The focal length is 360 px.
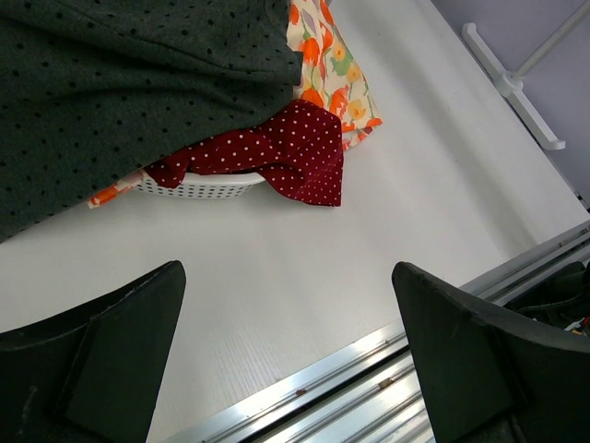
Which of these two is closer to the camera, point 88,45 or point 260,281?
point 88,45

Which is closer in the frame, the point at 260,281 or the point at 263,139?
the point at 263,139

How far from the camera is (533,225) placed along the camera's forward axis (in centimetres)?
61.9

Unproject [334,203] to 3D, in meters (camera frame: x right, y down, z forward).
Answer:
(0.051, -0.029, 0.485)

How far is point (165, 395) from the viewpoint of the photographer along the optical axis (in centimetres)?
34.4

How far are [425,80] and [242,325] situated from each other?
0.588 meters

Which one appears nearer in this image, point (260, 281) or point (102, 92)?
point (102, 92)

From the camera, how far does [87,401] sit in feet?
0.260

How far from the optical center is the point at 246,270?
423 millimetres

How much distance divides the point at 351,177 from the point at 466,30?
0.587 m

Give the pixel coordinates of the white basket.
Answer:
[198,187]

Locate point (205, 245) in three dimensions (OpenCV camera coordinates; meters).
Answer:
(-0.106, 0.025, 0.420)

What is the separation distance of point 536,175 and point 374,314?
47.9cm

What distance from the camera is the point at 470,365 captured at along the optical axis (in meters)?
0.088

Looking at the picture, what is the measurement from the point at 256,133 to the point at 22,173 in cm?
21.2

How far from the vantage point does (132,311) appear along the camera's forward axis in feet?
0.330

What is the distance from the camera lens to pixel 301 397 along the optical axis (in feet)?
1.264

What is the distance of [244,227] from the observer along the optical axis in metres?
0.446
